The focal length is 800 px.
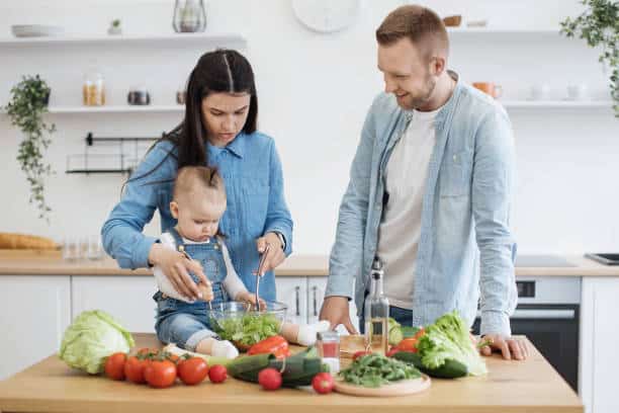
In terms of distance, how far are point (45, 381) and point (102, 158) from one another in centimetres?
266

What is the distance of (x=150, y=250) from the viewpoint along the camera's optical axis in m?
2.01

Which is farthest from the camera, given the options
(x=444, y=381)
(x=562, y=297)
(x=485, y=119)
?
(x=562, y=297)

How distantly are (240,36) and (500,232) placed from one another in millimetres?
2326

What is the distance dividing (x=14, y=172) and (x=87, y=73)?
0.69 m

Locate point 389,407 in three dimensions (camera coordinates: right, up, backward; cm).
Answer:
(16, -40, -157)

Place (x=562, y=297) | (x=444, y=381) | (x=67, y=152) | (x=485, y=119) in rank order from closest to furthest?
(x=444, y=381)
(x=485, y=119)
(x=562, y=297)
(x=67, y=152)

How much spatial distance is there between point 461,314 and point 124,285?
1.94 metres

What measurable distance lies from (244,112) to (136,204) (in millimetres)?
385

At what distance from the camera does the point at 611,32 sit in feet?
13.0

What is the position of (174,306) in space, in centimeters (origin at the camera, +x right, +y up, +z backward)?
(-36, -26, -211)

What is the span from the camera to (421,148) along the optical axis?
225cm

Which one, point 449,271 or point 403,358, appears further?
point 449,271

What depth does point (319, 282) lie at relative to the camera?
3.69m

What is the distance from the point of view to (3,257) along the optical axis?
4.08m

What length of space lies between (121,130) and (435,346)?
2934mm

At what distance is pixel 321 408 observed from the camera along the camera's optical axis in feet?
5.17

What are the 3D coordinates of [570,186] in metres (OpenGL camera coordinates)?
(1.37, 0.10, -4.18)

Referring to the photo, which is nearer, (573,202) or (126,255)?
(126,255)

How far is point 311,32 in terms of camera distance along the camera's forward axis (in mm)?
4172

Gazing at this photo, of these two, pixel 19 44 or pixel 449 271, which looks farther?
pixel 19 44

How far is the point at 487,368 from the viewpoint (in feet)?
5.99

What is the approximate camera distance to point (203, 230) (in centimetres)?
211
